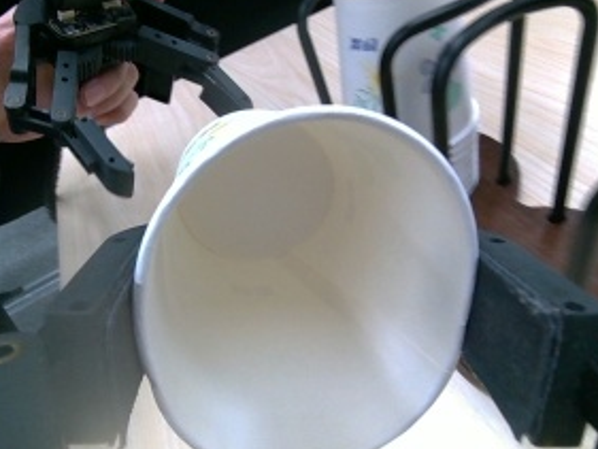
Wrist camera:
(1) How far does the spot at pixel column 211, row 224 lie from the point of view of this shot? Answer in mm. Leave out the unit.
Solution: 149
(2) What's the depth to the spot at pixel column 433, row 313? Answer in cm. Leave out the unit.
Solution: 9.7
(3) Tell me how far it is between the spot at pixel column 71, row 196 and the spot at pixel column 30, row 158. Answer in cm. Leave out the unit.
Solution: 116.2
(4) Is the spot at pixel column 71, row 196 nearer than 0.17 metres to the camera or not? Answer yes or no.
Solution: no
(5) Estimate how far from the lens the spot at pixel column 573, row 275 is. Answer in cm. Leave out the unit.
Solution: 12.5
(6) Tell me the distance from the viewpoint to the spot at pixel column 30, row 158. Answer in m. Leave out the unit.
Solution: 1.369
